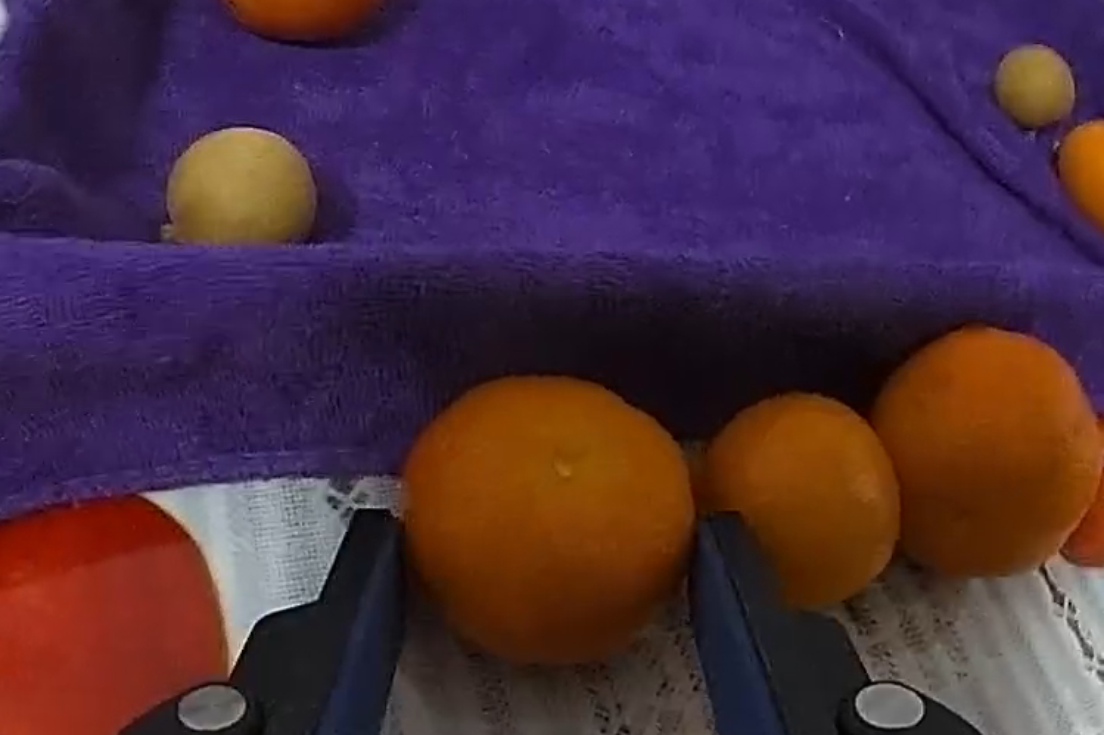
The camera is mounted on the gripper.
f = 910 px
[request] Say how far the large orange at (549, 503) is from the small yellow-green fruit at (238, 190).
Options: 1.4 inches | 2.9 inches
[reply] 2.9 inches
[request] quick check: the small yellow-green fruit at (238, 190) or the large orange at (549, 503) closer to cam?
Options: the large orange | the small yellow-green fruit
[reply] the large orange
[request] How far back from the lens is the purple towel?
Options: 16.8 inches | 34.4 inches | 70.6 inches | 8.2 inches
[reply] 8.2 inches
